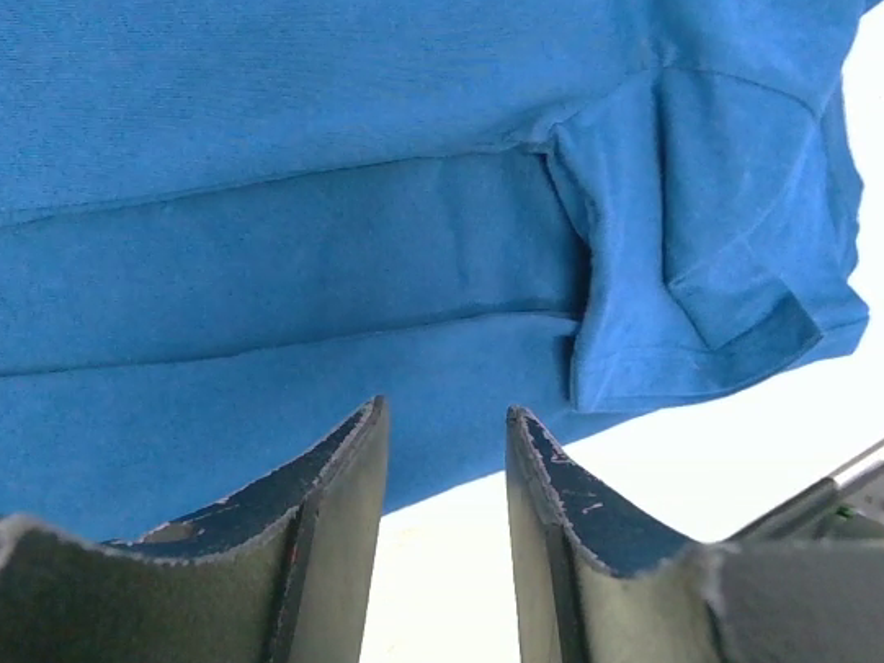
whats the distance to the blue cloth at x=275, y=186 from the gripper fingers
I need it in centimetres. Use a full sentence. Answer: Measured at the fingertips, my distance to the blue cloth is 10.4 cm.
